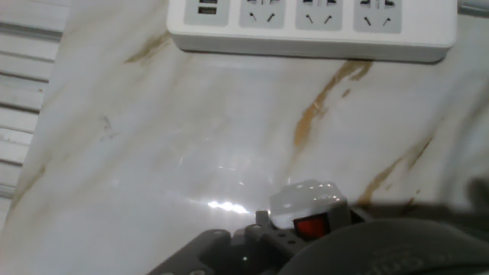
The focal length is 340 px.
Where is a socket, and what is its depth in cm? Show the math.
Location: (313, 27)
Endpoints: (296, 15), (341, 15)
Span in the image = 341 - 296 = 45 px
Actual span: about 3.3 cm
Distance from the camera = focal length * actual span / span in the image = 340 * 3.3 / 45 = 24.9 cm
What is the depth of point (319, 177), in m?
0.263
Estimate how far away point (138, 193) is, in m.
0.271
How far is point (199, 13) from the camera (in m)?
0.262
